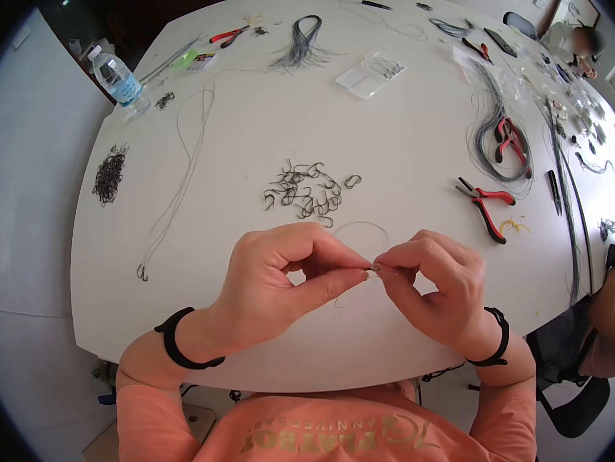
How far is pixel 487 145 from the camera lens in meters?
0.304

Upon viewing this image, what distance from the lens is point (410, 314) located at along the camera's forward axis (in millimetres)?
159

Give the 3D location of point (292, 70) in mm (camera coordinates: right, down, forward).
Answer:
(-30, -296, 362)

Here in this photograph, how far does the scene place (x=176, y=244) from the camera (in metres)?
0.307

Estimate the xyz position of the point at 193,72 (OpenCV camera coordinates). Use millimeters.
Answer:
(-264, -361, 402)

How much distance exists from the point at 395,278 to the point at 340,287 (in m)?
0.042

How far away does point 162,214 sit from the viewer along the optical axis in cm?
31.9

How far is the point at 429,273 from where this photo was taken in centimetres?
13.7

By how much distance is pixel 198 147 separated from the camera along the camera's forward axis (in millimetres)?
341

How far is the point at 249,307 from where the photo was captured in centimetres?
14.5

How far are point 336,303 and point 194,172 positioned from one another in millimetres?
283

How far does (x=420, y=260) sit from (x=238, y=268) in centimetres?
11.8

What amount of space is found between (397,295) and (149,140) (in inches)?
18.64

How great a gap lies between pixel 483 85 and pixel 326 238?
1.706 ft

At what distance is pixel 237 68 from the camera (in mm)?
381

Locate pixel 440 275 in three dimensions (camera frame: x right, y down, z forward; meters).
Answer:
(0.086, 0.029, 0.134)

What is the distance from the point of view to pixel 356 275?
156 millimetres
